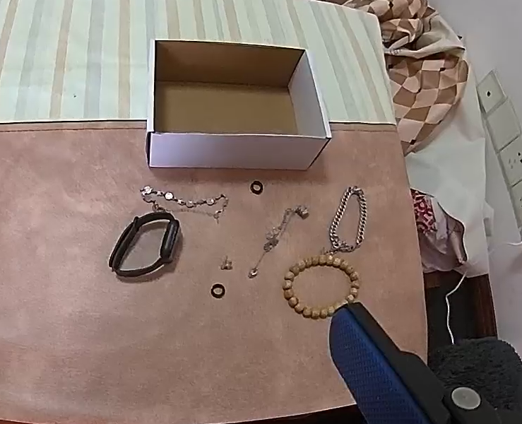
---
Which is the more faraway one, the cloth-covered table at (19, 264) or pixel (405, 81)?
pixel (405, 81)
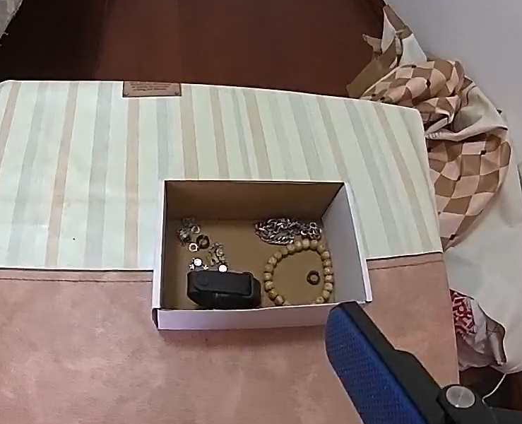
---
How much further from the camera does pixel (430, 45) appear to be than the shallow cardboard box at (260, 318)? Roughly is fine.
33 inches
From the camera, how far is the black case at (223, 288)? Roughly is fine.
14 inches
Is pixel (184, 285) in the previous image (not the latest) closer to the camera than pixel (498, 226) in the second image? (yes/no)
yes
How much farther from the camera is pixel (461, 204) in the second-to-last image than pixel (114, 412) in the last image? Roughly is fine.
20 inches
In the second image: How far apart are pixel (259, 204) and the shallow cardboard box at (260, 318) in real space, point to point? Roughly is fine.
5 inches
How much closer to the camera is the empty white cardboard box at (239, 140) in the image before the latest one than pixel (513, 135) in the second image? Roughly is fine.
19 inches
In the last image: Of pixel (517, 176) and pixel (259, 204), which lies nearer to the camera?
pixel (259, 204)
